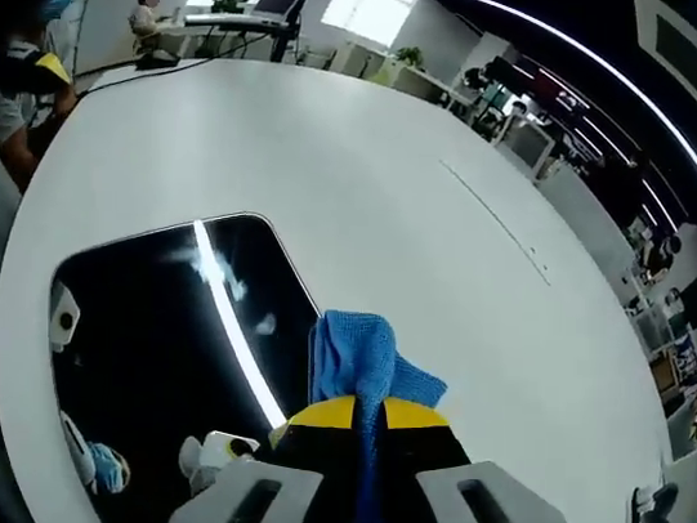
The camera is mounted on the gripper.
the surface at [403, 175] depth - 323 millimetres
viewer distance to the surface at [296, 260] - 174 millimetres
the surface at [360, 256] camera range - 198 millimetres
